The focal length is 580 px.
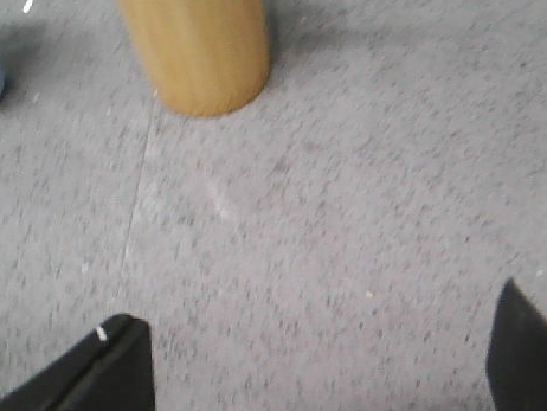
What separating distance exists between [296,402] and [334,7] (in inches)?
10.66

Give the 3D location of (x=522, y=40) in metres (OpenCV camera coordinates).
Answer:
(0.164, -0.108, 0.376)

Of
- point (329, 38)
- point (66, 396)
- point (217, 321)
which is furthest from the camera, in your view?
point (329, 38)

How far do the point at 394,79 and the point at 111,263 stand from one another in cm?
20.5

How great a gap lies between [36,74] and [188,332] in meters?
0.221

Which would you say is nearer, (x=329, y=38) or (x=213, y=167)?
(x=213, y=167)

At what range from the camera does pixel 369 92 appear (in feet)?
1.203

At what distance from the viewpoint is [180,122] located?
0.370 metres

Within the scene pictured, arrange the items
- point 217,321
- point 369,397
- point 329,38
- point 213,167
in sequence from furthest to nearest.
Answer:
1. point 329,38
2. point 213,167
3. point 217,321
4. point 369,397

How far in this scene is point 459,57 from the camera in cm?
37.4

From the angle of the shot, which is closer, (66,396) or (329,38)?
(66,396)

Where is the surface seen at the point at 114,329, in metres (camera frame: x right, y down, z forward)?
(-0.028, 0.022, 0.106)

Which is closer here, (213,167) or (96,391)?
(96,391)

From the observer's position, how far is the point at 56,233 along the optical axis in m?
0.338

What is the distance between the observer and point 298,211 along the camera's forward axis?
328 millimetres

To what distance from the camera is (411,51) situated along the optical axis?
38.1 centimetres

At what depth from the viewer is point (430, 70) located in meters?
0.371

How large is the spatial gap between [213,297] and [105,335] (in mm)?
206

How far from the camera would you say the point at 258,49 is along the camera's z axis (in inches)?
13.92

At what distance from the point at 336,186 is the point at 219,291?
0.292ft

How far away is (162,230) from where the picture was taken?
0.332 m

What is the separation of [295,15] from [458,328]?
0.244 meters

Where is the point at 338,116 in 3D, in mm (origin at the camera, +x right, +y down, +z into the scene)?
(40, -55, 360)
